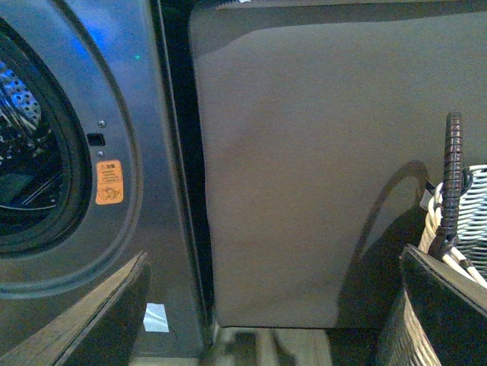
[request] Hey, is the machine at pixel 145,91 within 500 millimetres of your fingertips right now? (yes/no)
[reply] yes
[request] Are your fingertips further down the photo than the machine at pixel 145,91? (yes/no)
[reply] yes
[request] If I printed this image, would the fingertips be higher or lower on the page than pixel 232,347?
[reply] higher
